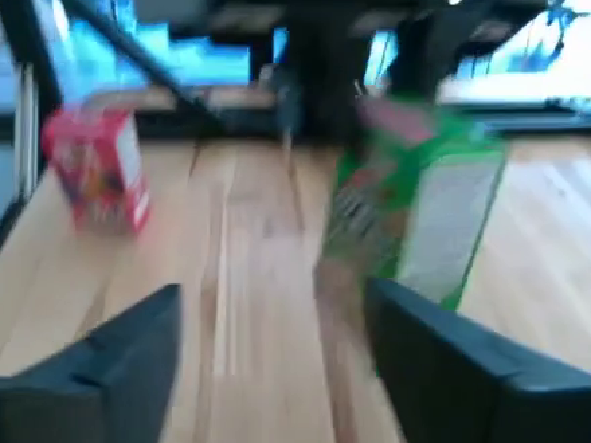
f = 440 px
Q: Suppose the picture is rotated 270 degrees counterclockwise. Is the red box located at (89, 133) then in the bottom or top half?
A: top
Q: If the green cereal box located at (433, 145) is the target, which direction of camera turn would worsen the aim, left or right?
A: left
Q: Pushed sideways the long way to the frame's border, which border does the green cereal box located at (433, 145) hit, right or left?
A: left
